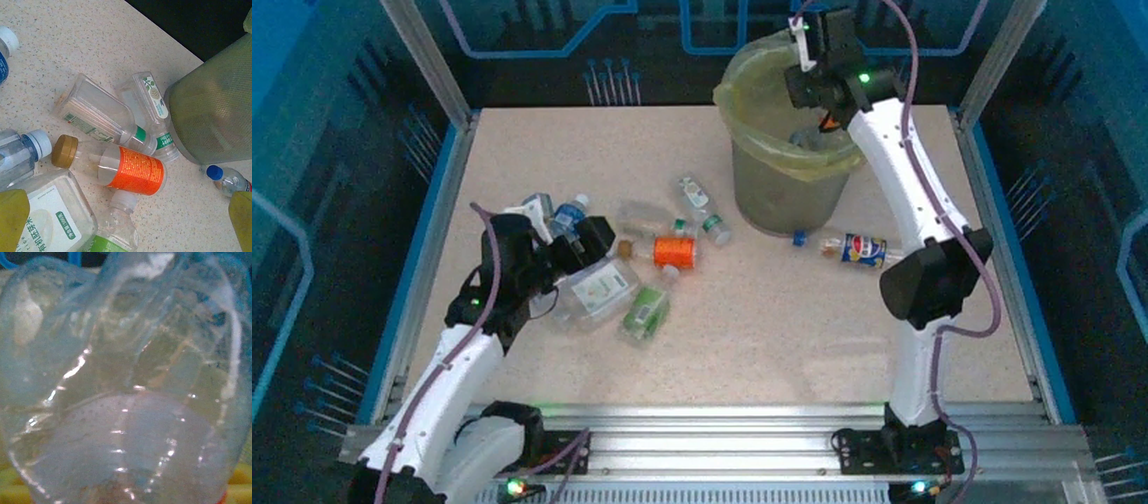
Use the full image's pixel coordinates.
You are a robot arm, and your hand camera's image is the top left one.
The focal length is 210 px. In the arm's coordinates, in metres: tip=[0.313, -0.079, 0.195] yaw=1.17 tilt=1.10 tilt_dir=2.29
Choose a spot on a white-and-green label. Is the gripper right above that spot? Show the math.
White-and-green label: pixel (57, 220)
Going straight down, the gripper lands at: (35, 211)
Error right in the image ≈ 0.022 m
Error up in the image ≈ -0.007 m
Image right, in the arm's axes = (cos(yaw), sin(yaw)) = (cos(1.17), sin(1.17)) = (0.390, 0.921)
Image up, in the arm's axes = (-sin(yaw), cos(yaw)) = (-0.921, 0.390)
Move = error right × image right + error up × image up = 0.022 × (0.390, 0.921) + (-0.007) × (-0.921, 0.390) = (0.015, 0.018) m
Goal = tip + move = (0.313, -0.079) + (0.015, 0.018) = (0.328, -0.061) m
Distance to move = √(0.015² + 0.018²) = 0.023 m
Lined up (within 0.02 m)? 0.023 ≥ 0.02, so no
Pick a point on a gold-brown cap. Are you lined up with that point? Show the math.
Gold-brown cap: pixel (65, 151)
Going straight down, the gripper lands at: (35, 211)
Error right in the image ≈ 0.025 m
Error up in the image ≈ 0.065 m
Image right, in the arm's axes = (cos(yaw), sin(yaw)) = (cos(1.17), sin(1.17)) = (0.390, 0.921)
Image up, in the arm's axes = (-sin(yaw), cos(yaw)) = (-0.921, 0.390)
Move = error right × image right + error up × image up = 0.025 × (0.390, 0.921) + 0.065 × (-0.921, 0.390) = (-0.050, 0.048) m
Goal = tip + move = (0.313, -0.079) + (-0.050, 0.048) = (0.263, -0.031) m
Distance to move = √((-0.050)² + 0.048²) = 0.069 m
Lined up (within 0.02 m)? 0.069 ≥ 0.02, so no
